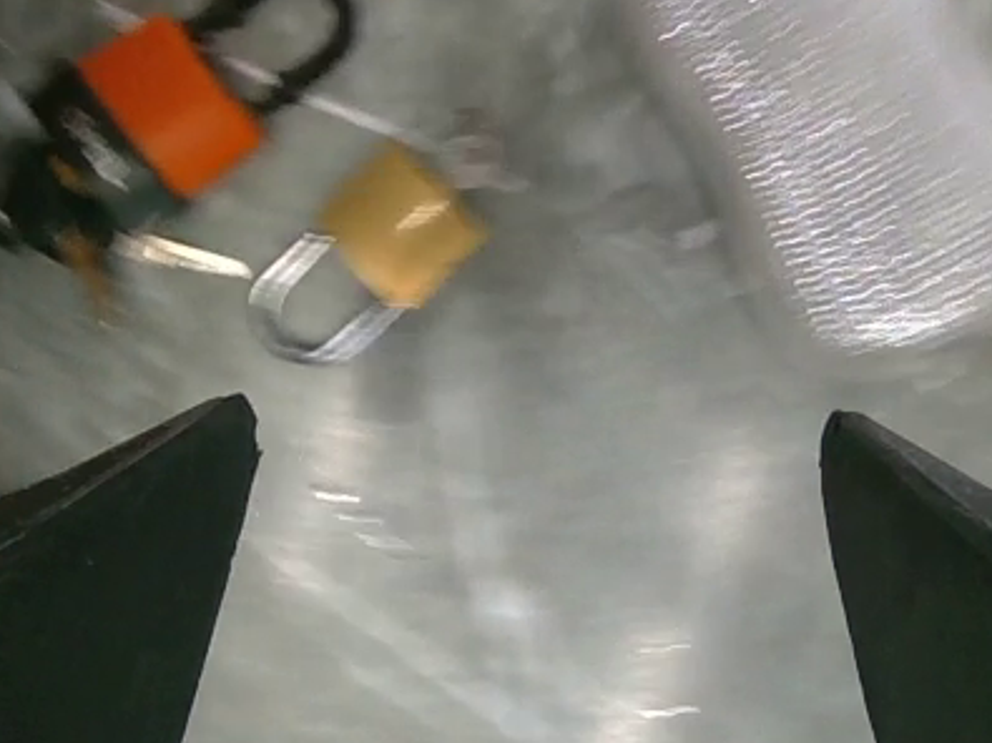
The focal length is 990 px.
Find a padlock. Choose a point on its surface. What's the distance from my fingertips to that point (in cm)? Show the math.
Where the fingertips would meet: pixel (537, 432), depth ≈ 14.9 cm
Padlock: pixel (398, 222), depth ≈ 26.3 cm
Ahead = object depth - fingertip depth = 26.3 - 14.9 = 11.4 cm
Right of the fingertips ≈ -4.2 cm
Down from the fingertips ≈ -4.3 cm
Straight-line distance = √(ahead² + right² + down²) = √(11.4² + (-4.2)² + (-4.3)²) = 12.9 cm
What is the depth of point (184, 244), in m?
0.272
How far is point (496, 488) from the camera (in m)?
0.283
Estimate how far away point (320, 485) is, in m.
0.280
